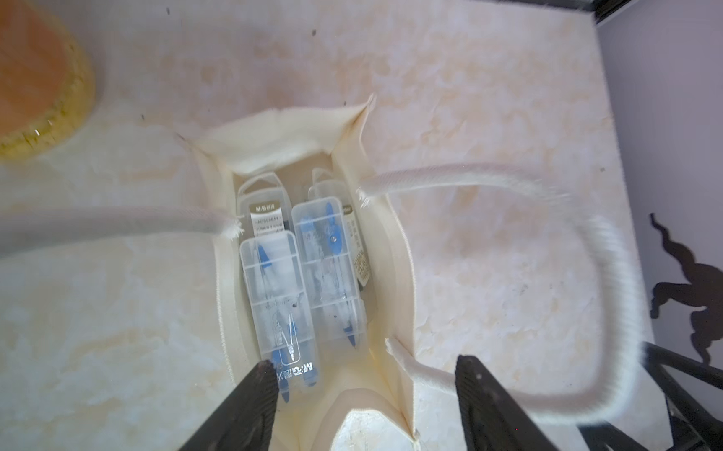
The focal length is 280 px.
Query: From the camera's point of view, is point (34, 137) more than 10 cm away?
Result: yes
Query: Please determine how far apart point (135, 33) and point (58, 307) are.
Result: 25.4 cm
Query: What's the distance to point (536, 334) from the camera position?
Result: 40.9 cm
Query: What's the range from the camera to point (135, 33)?
Result: 28.0 cm
Query: Would you say point (58, 307) lies more than 52 cm from where the camera is?
Result: no
